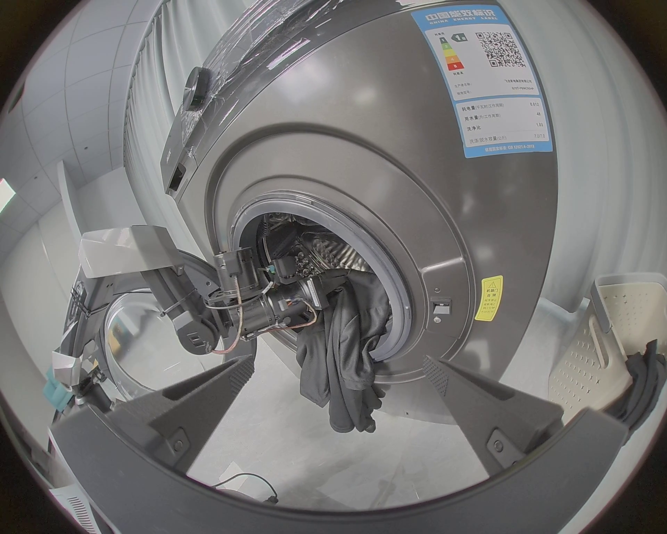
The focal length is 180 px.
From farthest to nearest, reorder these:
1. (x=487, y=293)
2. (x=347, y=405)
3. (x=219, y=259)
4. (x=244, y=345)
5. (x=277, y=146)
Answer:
(x=244, y=345) > (x=347, y=405) > (x=219, y=259) > (x=277, y=146) > (x=487, y=293)

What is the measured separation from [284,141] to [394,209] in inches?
4.73

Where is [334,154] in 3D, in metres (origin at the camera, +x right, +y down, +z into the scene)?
(0.000, -0.093, 0.136)

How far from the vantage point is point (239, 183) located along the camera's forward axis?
0.210 m

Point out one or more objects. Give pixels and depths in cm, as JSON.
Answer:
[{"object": "seal", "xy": [401, 312], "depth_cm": 19.8}]

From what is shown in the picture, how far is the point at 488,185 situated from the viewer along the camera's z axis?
92 millimetres

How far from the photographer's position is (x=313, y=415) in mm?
503

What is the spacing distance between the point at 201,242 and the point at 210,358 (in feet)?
0.970

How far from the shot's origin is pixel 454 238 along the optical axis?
12.7 cm

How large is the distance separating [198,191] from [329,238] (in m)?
0.396

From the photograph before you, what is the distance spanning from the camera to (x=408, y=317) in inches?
7.71

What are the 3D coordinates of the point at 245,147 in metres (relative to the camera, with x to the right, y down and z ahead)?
(-0.100, -0.134, 0.168)

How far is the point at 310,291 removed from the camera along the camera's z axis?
26.5cm

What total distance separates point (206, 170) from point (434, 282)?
0.328 m

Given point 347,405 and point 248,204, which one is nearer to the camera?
point 248,204

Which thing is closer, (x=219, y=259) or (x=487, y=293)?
(x=487, y=293)

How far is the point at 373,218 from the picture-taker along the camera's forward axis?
16.0 cm

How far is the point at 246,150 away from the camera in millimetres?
171
